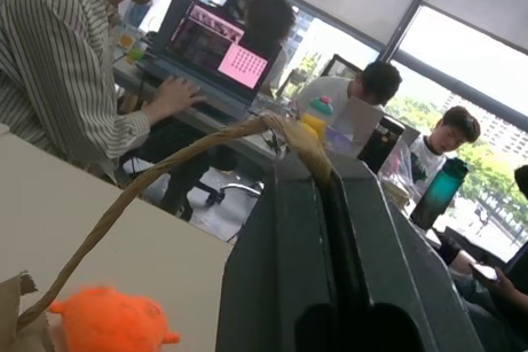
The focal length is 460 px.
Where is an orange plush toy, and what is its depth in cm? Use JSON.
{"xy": [116, 329], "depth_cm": 35.0}
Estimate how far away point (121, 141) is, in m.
0.904
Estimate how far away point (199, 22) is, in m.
1.518
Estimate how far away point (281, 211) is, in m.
0.068
